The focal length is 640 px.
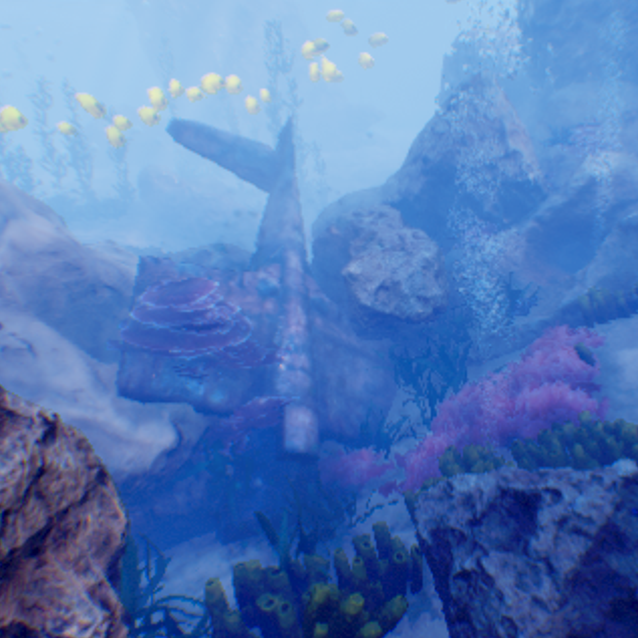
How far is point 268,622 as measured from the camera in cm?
617

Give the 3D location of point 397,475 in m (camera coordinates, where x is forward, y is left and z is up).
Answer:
(9.72, -1.25, -2.35)

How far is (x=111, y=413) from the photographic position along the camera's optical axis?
939 centimetres

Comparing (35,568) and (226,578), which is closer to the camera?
(35,568)

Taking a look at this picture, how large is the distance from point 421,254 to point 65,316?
582 cm

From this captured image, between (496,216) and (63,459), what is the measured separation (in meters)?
11.8

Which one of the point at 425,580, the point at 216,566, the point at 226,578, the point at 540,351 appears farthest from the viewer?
the point at 540,351

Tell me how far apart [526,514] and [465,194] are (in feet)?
35.1

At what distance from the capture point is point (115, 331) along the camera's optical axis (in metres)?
11.6

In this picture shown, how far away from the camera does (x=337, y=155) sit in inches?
1693

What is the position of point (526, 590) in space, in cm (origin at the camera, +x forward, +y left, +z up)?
(418, -140, -180)

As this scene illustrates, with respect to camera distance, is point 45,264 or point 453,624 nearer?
point 453,624

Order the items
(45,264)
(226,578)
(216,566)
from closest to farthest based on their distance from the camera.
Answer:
(226,578)
(216,566)
(45,264)

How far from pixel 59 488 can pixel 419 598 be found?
12.1 feet

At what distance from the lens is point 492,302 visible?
1228 centimetres

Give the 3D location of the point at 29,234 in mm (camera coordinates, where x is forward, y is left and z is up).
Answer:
(10764, 4277, 1326)

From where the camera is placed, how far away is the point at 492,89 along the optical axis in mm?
13841

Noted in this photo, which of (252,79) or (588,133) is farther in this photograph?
(252,79)

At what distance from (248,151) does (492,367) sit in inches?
310

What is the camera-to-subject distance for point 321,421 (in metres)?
11.0

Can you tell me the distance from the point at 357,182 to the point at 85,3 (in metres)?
47.1

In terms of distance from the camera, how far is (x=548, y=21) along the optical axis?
16387 mm

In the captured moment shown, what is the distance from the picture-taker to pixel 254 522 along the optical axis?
944 centimetres
